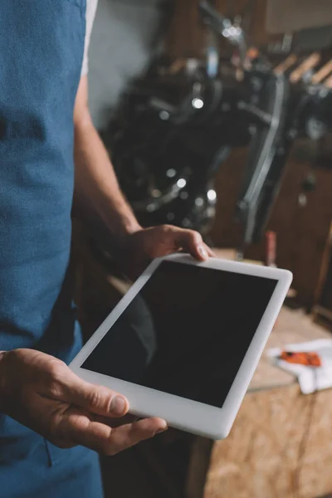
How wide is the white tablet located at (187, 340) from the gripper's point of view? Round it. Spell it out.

Eighteen centimetres

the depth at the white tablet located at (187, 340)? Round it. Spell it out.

Seventy-four centimetres

